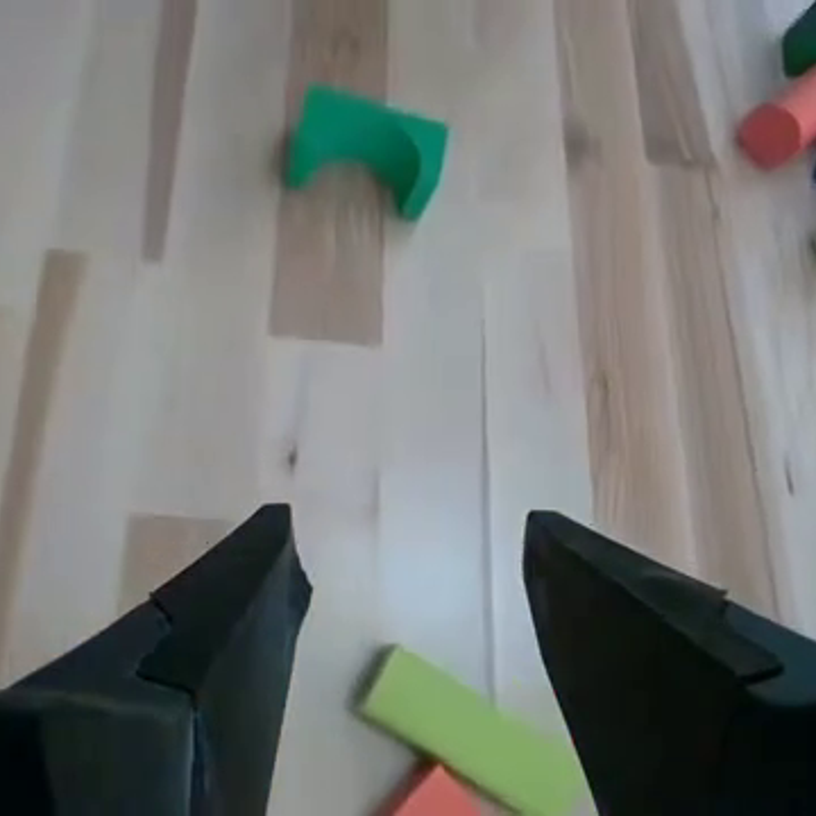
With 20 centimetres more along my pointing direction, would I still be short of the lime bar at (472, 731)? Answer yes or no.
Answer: No
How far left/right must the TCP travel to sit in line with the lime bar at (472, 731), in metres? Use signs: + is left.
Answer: -0.030
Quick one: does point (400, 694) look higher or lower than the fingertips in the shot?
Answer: Lower
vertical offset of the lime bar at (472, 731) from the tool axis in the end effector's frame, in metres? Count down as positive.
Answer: 0.127
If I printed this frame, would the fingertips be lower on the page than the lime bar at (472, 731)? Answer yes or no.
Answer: No
